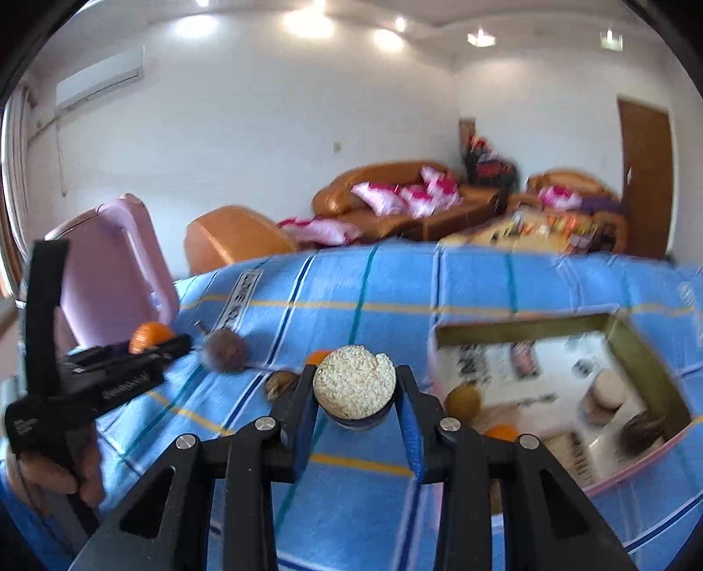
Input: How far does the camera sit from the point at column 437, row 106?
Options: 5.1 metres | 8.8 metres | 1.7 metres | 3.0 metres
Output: 3.0 metres
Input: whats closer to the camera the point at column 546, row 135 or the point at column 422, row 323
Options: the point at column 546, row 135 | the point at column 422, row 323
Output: the point at column 422, row 323
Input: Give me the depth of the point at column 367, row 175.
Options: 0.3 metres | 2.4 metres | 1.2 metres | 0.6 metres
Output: 2.4 metres
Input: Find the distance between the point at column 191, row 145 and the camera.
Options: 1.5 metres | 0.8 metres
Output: 1.5 metres
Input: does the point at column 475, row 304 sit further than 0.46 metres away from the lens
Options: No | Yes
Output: No
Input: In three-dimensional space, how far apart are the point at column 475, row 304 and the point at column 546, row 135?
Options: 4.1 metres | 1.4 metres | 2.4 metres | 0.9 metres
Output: 4.1 metres
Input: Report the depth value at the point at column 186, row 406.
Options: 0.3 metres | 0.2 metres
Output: 0.2 metres
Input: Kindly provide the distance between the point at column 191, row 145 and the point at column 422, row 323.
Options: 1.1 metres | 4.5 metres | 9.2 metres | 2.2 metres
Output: 2.2 metres
